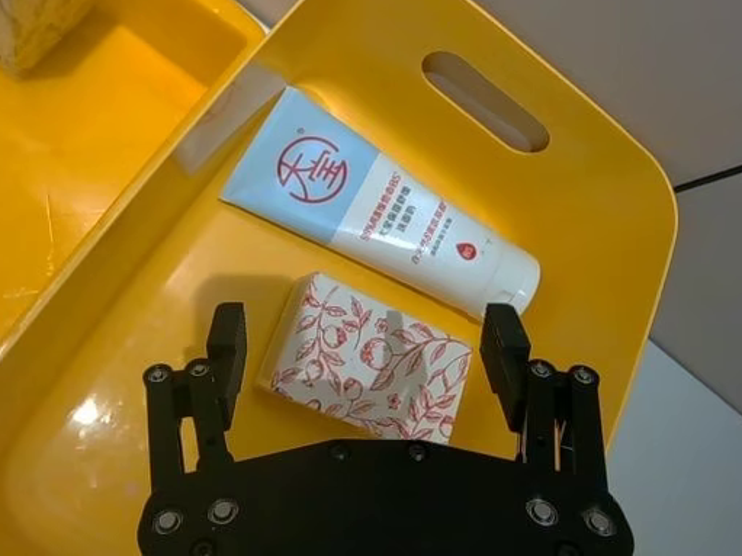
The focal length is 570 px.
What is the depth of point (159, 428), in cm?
13.3
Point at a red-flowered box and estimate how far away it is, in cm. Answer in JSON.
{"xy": [365, 360], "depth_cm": 28.4}
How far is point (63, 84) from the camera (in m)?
0.299
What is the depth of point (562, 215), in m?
0.322
